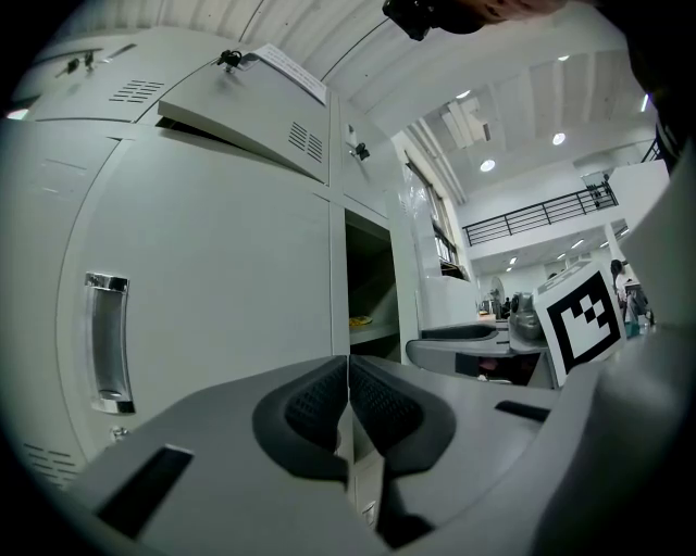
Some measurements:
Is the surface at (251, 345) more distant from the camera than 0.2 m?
nope
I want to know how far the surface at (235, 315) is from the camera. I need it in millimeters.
129
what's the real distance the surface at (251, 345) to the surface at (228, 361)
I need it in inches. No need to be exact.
1
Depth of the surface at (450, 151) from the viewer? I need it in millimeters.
3670
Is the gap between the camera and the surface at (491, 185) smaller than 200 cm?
nope
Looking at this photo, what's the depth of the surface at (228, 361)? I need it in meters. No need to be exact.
0.12
